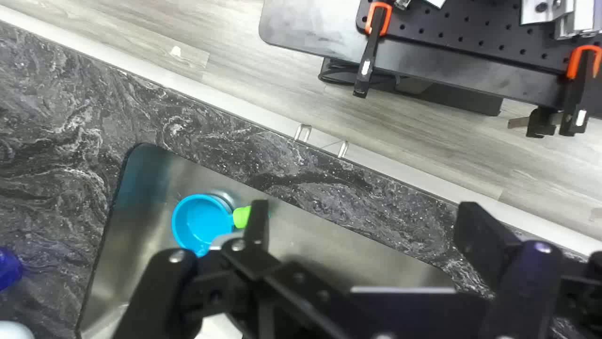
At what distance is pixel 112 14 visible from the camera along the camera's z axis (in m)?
1.374

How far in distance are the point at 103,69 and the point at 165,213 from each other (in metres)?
0.292

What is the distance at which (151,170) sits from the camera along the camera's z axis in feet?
2.078

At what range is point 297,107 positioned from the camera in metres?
1.300

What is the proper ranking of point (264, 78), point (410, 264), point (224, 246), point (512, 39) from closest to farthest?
point (224, 246), point (512, 39), point (410, 264), point (264, 78)

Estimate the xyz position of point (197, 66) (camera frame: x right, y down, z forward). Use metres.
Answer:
(-0.402, -0.410, 1.348)

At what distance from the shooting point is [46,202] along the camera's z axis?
56.1 centimetres

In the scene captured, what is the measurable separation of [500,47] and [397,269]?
1.257 ft

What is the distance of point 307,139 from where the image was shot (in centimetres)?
51.3

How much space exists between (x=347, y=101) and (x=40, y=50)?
92.9 cm

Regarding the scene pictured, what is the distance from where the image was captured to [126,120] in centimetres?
52.1

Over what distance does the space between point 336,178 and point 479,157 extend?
36.82 inches

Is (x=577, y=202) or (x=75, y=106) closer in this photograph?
(x=75, y=106)

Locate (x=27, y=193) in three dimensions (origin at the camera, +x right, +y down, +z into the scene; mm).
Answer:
(-446, 36, 564)

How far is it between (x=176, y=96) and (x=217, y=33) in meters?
0.924

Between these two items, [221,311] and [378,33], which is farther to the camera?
[378,33]

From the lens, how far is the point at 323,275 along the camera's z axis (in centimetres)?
64.6

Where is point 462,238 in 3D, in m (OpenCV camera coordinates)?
(0.072, 0.030, 0.155)

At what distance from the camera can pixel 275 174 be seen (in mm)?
489

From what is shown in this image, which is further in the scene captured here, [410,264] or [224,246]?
[410,264]

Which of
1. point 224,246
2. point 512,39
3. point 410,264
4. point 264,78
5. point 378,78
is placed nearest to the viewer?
point 224,246

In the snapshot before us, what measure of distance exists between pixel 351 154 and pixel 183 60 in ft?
3.525

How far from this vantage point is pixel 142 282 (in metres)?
0.096
